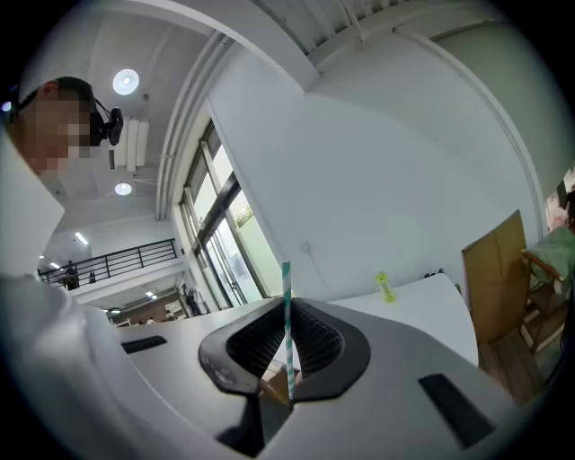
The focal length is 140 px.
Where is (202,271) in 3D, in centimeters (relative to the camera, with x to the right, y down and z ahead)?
(-267.3, 130.1, 374.5)

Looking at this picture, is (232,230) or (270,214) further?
(232,230)

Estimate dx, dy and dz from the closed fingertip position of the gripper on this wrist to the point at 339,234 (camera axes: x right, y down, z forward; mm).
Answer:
(395, -19, 873)

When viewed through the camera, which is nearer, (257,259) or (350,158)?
(350,158)

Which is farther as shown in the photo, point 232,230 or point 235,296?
point 235,296

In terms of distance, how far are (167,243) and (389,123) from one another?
635.5cm

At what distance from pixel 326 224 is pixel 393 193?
52.0cm

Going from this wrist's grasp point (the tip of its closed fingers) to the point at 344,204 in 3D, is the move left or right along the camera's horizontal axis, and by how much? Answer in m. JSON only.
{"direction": "right", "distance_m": 0.416}

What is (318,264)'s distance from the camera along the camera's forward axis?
1.12 m

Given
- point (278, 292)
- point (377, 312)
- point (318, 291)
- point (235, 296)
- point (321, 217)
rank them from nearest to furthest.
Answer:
point (377, 312) → point (321, 217) → point (318, 291) → point (278, 292) → point (235, 296)

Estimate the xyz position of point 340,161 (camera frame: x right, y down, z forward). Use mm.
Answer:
(380, -502, 882)

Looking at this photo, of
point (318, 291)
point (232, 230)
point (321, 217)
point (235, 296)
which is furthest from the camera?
point (235, 296)

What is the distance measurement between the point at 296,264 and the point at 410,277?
3.026 feet

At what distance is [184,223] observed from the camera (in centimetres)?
406.2

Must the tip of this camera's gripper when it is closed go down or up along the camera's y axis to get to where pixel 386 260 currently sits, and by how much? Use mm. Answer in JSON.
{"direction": "down", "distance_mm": 150}

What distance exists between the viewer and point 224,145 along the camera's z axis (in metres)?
1.65

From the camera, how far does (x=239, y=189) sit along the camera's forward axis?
6.819 ft

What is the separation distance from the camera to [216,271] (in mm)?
3146

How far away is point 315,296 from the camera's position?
118.1 centimetres

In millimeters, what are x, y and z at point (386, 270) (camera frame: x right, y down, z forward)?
(688, 281, 796)

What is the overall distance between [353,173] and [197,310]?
14.896 feet

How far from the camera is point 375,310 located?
0.60 metres

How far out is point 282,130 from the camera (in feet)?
3.63

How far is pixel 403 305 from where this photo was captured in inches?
19.26

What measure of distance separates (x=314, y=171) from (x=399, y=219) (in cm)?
70.0

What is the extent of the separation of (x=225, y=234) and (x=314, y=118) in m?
2.40

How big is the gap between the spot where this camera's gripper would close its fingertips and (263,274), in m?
2.14
